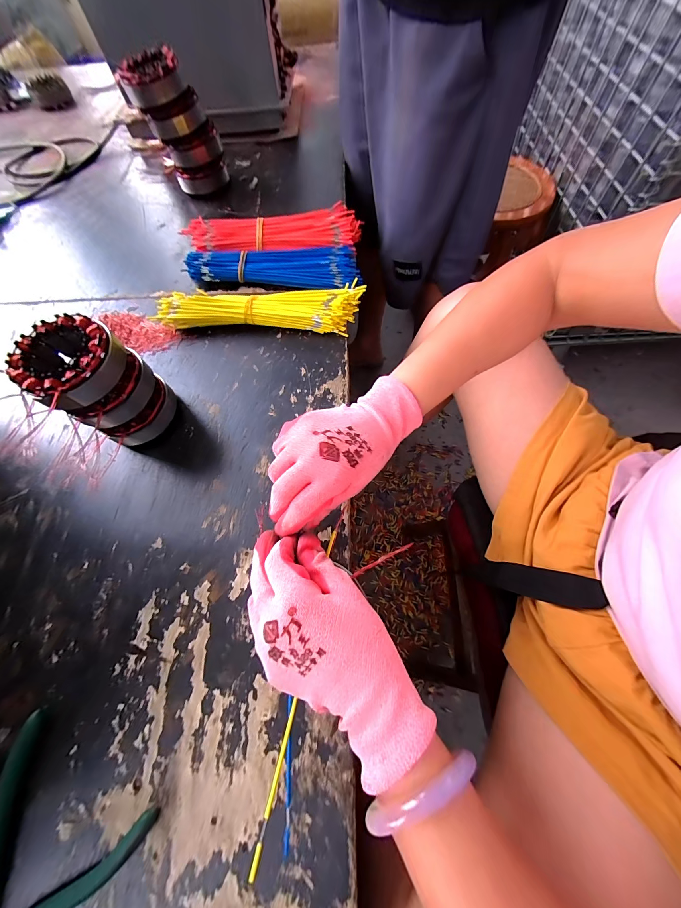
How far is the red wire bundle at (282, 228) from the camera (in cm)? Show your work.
Endpoints: (189, 237), (360, 221)
True span ≈ 26.6 cm
Apparent span = √((360 - 189)² + (237 - 221)²) = 172 px
Focal length ≈ 310 px
Depth = focal length × true span / apparent span = 310 × 26.6 / 172 = 47.9 cm
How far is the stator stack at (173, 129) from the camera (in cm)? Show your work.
Endpoints: (136, 54), (214, 194)
True span ≈ 26.2 cm
Apparent span = √((214 - 136)² + (194 - 54)²) = 160 px
Depth = focal length × true span / apparent span = 310 × 26.2 / 160 = 50.8 cm
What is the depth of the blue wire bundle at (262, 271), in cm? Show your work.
Endpoints: (188, 272), (357, 267)
True span ≈ 24.7 cm
Apparent span = √((357 - 188)² + (272 - 267)²) = 169 px
Depth = focal length × true span / apparent span = 310 × 24.7 / 169 = 45.3 cm
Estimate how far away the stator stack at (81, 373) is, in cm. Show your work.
Endpoints: (21, 334), (173, 421)
True span ≈ 18.4 cm
Apparent span = √((173 - 21)² + (421 - 334)²) = 175 px
Depth = focal length × true span / apparent span = 310 × 18.4 / 175 = 32.6 cm
